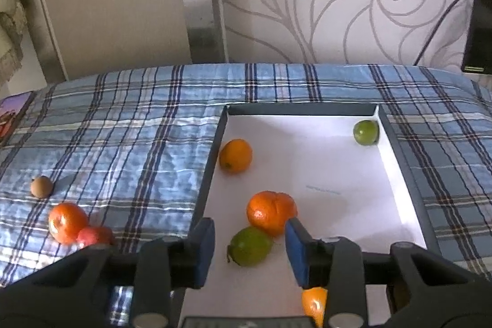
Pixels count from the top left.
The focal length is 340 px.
From the point of view of a person staring straight into this camera, is the tray @ (x=355, y=191) toward their left or right? -> Left
When the green fruit @ (x=249, y=246) is spotted before the pale round fruit @ (x=42, y=187) during a straight side-to-side glance across the photo, toward which side, right or left, is the glance moving? -> Left
If the pale round fruit @ (x=42, y=187) were knocked straight sideways toward the farther of the photo's left and right edges, which edge would it head for, left or right? -> Right
